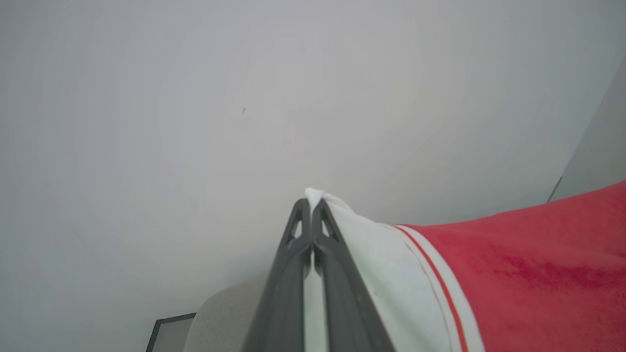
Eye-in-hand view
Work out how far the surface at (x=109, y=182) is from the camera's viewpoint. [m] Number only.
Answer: 0.455
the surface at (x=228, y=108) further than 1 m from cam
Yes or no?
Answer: No
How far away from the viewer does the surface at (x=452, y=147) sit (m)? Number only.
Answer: 0.517
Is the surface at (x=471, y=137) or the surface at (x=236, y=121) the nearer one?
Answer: surface at (x=236, y=121)
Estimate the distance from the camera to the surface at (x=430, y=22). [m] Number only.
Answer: 0.367
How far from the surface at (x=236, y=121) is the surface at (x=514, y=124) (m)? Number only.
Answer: 0.567
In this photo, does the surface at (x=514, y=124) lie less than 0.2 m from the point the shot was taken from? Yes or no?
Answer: No
